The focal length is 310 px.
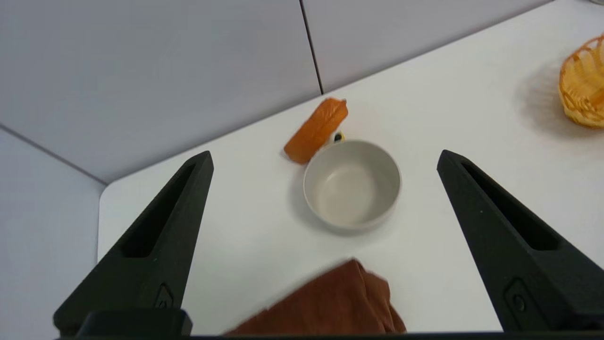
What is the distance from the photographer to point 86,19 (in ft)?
1.053

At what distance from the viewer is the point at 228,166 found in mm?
479

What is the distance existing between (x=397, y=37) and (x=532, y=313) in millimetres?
466

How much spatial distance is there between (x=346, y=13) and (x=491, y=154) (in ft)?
0.877

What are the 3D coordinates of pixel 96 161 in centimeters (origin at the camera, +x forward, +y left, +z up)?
(47.3, 33.0, 1.9)

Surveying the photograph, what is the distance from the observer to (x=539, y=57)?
0.451m

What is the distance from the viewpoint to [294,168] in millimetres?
452

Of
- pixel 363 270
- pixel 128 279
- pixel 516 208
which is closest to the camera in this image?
pixel 128 279

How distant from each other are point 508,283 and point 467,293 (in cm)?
29.2

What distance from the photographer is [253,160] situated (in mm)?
474

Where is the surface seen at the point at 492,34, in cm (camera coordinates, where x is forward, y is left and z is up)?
(49.1, -30.3, 22.7)

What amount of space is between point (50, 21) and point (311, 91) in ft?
1.091

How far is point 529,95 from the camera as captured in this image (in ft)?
1.394

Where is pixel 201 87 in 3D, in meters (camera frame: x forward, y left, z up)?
(0.430, 0.149, 0.123)

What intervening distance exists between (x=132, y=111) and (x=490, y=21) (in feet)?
1.885

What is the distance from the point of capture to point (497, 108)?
42.5cm

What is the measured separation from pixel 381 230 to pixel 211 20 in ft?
1.079

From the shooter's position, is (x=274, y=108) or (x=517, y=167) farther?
(x=274, y=108)

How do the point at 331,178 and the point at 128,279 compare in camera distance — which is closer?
the point at 128,279

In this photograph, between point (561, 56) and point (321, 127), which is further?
point (561, 56)

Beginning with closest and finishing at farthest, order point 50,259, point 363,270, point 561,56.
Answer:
1. point 363,270
2. point 50,259
3. point 561,56

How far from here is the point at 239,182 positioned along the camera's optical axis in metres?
0.461

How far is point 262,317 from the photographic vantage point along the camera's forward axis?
1.081 feet
